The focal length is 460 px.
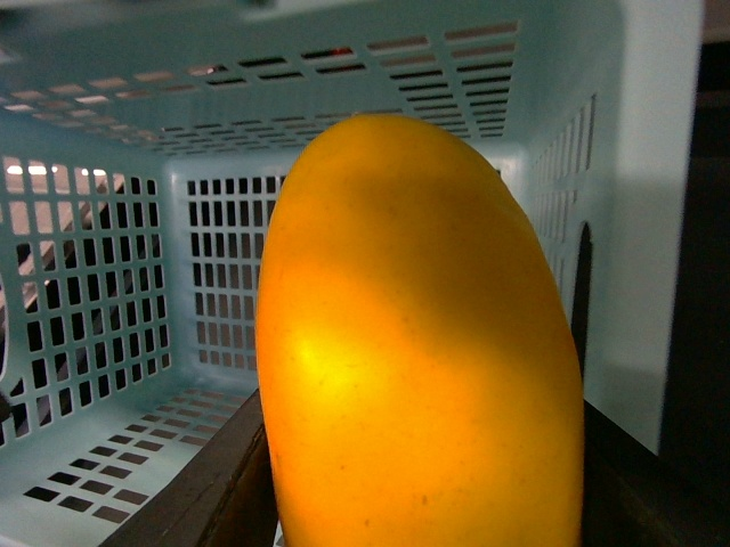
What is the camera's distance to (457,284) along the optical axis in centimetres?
6.4

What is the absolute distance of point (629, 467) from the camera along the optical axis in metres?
0.067

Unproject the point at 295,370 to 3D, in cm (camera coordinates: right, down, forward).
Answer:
(-1.0, 1.3, 6.5)

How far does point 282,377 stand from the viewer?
0.067 metres

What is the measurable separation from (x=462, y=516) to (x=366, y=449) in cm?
1.5

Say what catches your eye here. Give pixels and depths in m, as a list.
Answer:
- mango (422, 343): 0.062 m

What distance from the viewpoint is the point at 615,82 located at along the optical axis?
116 mm

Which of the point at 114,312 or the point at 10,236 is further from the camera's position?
the point at 114,312

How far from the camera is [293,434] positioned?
66 millimetres

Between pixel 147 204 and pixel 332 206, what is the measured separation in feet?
1.158

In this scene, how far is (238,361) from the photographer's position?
1.336 ft

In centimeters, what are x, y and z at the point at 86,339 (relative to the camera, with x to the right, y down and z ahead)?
(-20.5, 4.4, 33.0)

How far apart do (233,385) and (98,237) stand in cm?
16.6

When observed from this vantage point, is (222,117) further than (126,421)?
No

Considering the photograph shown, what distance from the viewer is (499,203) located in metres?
0.074

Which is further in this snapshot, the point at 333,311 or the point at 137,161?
the point at 137,161

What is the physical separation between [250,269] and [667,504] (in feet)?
1.159

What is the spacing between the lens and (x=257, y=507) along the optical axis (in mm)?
74
